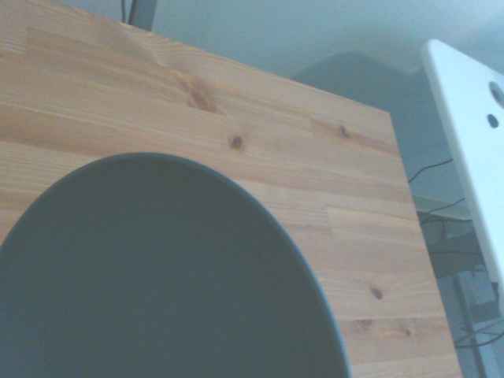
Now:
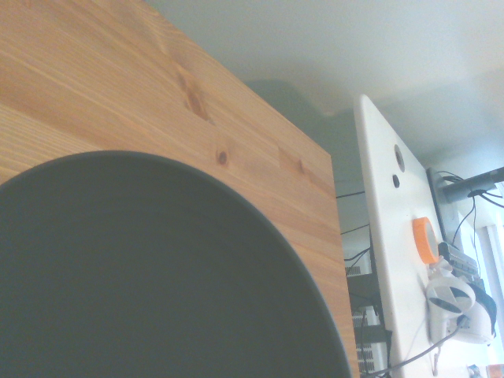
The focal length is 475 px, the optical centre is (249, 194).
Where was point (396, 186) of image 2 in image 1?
[493, 126]
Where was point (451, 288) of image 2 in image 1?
out of view
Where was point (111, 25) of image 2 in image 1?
[102, 56]
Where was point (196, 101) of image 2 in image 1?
[201, 98]
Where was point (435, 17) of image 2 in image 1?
out of view
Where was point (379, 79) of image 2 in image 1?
[454, 18]
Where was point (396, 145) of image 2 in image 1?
[492, 82]
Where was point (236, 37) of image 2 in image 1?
[286, 24]
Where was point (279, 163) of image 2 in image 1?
[313, 134]
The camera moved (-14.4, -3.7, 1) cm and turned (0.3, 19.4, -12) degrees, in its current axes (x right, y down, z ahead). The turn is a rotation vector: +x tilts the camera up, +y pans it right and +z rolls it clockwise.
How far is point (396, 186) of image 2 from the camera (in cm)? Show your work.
Same point in image 1: (493, 126)
Lens distortion: small
Corrected for the turn = (493, 126) rotated by (-0.3, -19.4, 12) degrees = (322, 167)
Shift in x = 322 - 396 = -74 px
Pixels from centre = 322 - 249 = 73 px
Depth = (focal length × move right - pixels from centre × move ahead) / shift = (475 × (-14.4) - 73 × 1) / (-74) = (-6840 - 73) / (-74) = -6913 / (-74) = 93.4 cm
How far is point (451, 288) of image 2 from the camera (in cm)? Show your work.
Same point in image 1: out of view, so can't triangulate
Depth by eye ≈ 91.3 cm
